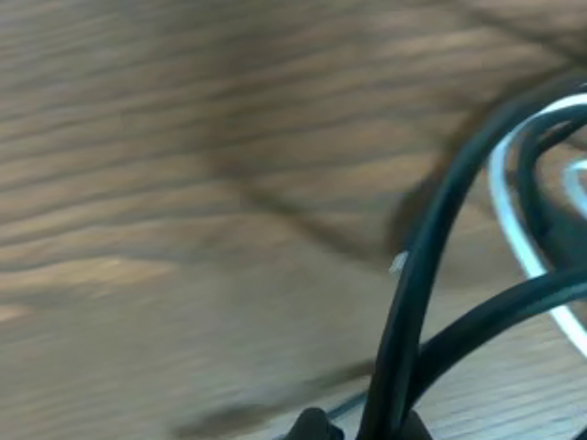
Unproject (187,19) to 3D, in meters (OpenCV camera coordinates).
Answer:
(-0.042, -0.081, 0.257)

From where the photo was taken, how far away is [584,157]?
231 mm

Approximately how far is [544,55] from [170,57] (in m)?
0.15

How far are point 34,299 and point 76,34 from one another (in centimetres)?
10.7

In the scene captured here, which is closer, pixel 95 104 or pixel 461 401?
pixel 461 401

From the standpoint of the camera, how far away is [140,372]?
241 mm

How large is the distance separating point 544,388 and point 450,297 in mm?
50

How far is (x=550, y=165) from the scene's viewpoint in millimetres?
233

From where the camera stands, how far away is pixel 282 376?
235 mm

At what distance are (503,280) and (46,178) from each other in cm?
18.4

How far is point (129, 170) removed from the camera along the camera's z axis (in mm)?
252

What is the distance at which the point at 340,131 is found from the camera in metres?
0.24

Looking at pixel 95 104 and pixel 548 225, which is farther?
pixel 95 104

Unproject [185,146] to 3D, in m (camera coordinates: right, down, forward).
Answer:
(-0.041, -0.029, 0.251)

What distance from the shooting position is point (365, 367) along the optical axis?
9.12 inches

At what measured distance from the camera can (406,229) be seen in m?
0.24

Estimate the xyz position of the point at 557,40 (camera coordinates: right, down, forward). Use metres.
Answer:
(0.107, -0.073, 0.238)

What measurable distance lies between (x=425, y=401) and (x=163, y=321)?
0.10 metres

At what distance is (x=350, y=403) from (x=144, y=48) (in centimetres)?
16.3

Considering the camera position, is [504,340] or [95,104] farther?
[95,104]

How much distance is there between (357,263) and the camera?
237 millimetres
